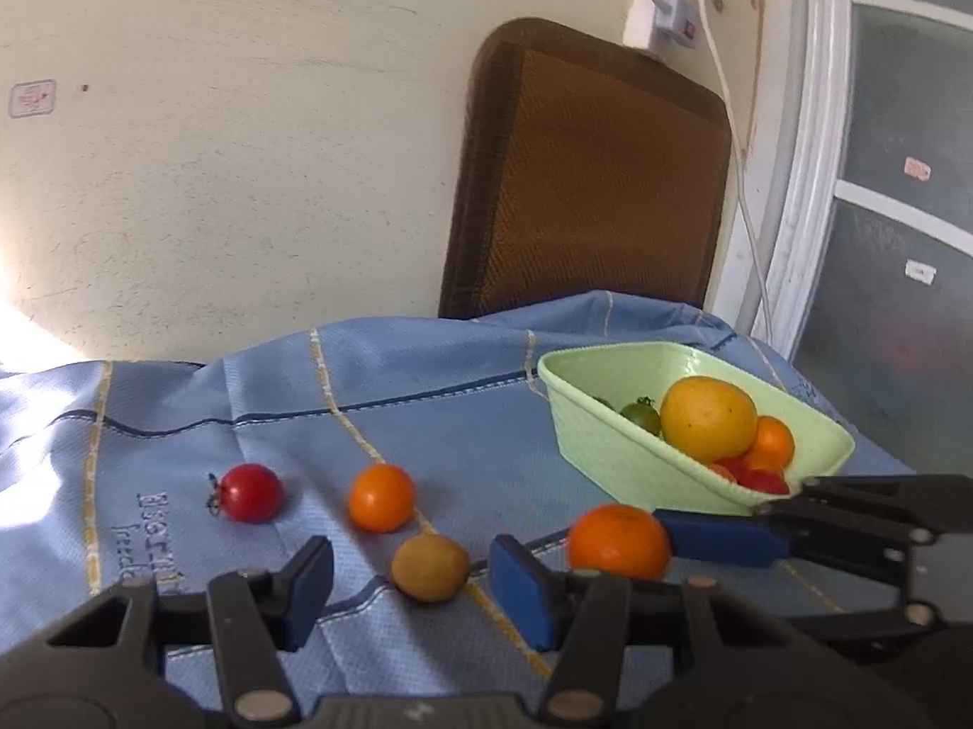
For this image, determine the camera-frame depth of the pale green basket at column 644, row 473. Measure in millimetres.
Approximately 239 millimetres.
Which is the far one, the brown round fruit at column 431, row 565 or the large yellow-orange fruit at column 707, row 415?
The large yellow-orange fruit, it's more distant.
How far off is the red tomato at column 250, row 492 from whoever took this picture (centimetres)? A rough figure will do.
Close to 22 centimetres.
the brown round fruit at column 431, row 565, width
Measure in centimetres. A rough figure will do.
Something like 3 centimetres.
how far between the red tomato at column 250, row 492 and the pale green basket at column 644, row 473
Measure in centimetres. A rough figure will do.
Just about 18 centimetres.
